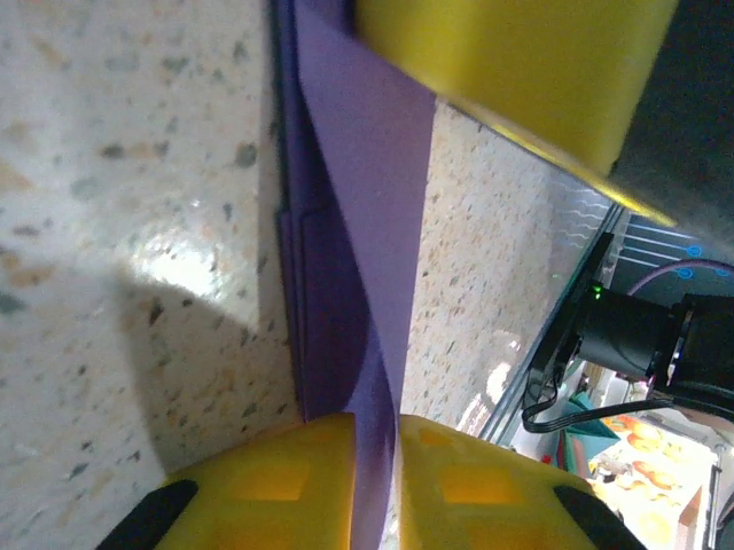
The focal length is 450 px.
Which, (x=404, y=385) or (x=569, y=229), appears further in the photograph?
(x=569, y=229)

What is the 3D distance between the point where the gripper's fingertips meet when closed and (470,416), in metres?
0.13

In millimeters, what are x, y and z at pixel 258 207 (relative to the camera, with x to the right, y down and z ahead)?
(-15, -9, 63)

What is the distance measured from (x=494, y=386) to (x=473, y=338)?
0.231 feet

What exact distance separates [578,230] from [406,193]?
0.25 meters

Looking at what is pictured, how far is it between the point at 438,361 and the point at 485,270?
3.7cm

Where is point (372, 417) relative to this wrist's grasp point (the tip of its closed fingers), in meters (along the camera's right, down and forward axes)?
(0.000, -0.002, 0.008)

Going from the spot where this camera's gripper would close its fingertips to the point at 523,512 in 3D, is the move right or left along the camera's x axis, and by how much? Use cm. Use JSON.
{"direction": "right", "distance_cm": 1.9}

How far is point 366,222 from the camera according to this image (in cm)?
8.1

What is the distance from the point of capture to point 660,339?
32.0 centimetres

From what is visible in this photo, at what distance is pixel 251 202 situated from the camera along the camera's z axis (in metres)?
0.06

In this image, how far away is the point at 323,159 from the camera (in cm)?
6.8

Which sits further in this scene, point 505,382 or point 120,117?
point 505,382

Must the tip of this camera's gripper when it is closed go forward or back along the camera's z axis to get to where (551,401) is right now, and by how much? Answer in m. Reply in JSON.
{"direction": "forward", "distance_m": 0.230}

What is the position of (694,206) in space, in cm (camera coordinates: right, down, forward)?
(4.3, -0.9, 5.8)

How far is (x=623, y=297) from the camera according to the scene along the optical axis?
0.35 m

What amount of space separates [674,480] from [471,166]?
17.635 ft

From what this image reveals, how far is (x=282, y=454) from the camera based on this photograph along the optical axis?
72 mm

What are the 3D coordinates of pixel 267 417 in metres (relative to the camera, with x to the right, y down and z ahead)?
(-0.018, 0.026, 0.080)

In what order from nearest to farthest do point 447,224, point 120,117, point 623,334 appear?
point 120,117 → point 447,224 → point 623,334

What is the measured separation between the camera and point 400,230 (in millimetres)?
92

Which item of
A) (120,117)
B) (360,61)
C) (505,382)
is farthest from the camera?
(505,382)

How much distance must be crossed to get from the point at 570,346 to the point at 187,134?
13.90 inches

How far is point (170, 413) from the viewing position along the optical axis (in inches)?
2.41

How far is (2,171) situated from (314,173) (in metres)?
0.04

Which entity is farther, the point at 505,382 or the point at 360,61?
the point at 505,382

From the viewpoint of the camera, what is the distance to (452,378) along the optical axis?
0.17 m
